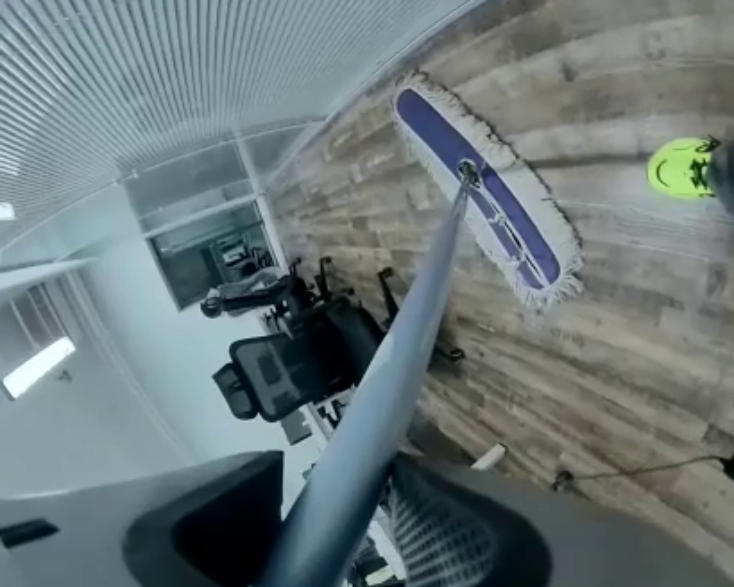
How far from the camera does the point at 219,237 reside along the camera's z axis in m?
4.014

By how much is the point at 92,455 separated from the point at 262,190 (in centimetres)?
449.8

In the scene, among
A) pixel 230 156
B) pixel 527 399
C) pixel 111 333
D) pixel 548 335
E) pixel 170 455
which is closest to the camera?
pixel 548 335

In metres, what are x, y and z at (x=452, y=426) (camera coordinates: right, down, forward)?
(0.599, 0.891, 1.693)

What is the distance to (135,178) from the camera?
116.0 centimetres

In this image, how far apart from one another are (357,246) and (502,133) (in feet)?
4.249

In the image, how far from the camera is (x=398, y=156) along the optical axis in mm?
1248

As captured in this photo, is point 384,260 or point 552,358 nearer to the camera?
point 552,358

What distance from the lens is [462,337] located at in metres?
1.336

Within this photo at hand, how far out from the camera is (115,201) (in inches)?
51.33

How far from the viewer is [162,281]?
333.1 centimetres

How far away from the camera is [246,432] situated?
4195 mm

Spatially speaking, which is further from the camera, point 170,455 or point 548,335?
point 170,455

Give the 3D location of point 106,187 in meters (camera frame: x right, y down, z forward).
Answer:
(-1.357, -0.624, 1.032)

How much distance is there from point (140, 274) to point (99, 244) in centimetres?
103.1

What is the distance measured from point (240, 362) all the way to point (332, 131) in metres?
1.549

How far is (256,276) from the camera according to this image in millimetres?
3347

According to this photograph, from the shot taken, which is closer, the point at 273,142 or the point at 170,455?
the point at 273,142

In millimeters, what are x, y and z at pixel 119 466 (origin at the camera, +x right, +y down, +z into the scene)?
(-3376, 2324, 2335)

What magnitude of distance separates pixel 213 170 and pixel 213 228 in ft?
8.182

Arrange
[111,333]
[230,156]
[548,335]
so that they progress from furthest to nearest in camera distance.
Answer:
1. [111,333]
2. [230,156]
3. [548,335]

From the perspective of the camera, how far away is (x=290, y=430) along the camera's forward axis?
2.490 metres

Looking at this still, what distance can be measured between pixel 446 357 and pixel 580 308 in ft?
2.370
